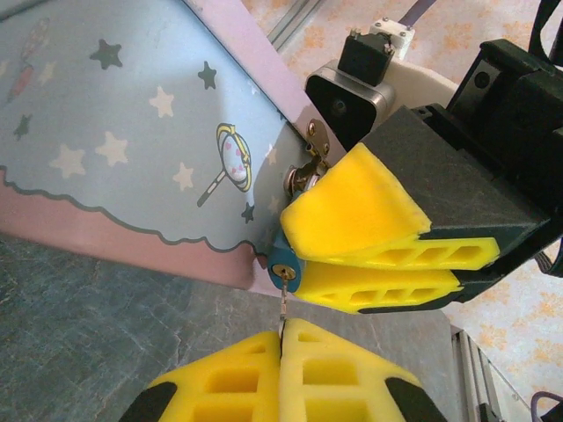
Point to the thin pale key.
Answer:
(283, 308)

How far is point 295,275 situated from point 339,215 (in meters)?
0.023

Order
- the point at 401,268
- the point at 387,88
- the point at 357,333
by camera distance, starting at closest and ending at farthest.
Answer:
the point at 401,268 → the point at 387,88 → the point at 357,333

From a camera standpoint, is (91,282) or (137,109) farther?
(91,282)

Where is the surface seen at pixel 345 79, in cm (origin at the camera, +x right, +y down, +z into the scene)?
(3.3, -6.4, 16.6)

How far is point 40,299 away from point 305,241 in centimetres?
15.3

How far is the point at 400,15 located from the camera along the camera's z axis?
0.674 meters

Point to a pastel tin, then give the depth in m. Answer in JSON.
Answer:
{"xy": [123, 132], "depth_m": 0.067}

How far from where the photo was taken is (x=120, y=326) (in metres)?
0.192

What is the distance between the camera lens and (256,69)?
98 millimetres

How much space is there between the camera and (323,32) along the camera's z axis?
0.742 m

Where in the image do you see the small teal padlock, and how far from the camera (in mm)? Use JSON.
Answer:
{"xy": [280, 264], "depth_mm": 102}

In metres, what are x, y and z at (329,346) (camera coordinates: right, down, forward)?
(0.011, 0.029, 0.075)

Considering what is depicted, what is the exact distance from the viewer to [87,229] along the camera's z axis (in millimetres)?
62

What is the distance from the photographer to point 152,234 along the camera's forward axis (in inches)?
2.91

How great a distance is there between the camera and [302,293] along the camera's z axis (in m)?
0.110

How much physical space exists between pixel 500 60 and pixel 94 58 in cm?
12.4

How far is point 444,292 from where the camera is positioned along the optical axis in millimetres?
124

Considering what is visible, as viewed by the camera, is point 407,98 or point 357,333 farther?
point 357,333
